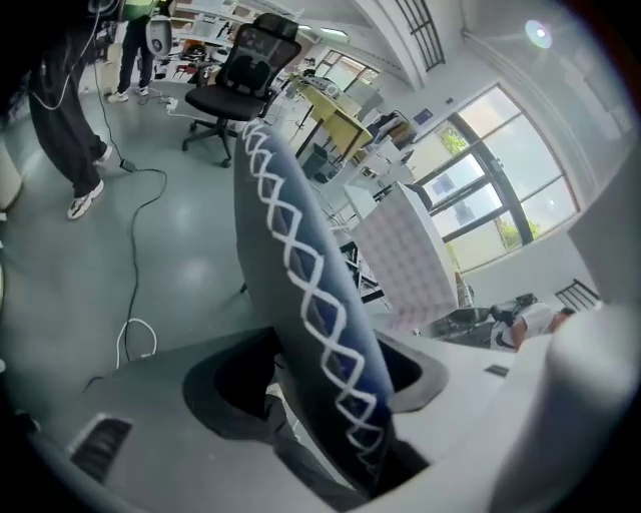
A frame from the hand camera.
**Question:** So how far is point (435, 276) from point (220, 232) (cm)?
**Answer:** About 120.0 centimeters.

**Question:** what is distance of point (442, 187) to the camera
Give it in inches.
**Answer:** About 116.2 inches.

